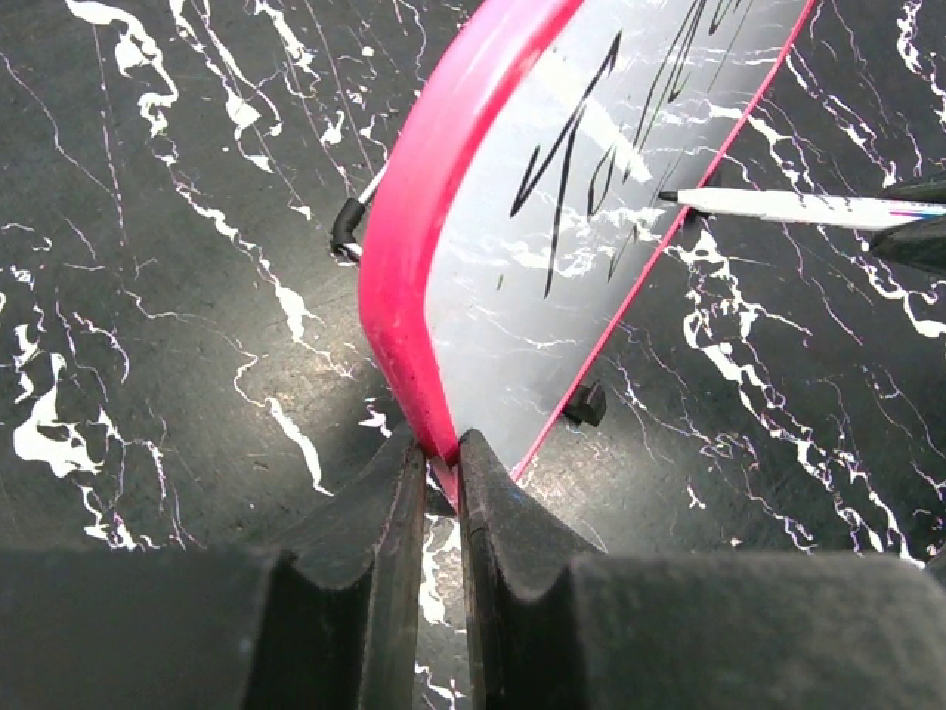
The straight-line distance between the gripper tips and the marker at [772, 206] is 0.146 meters.
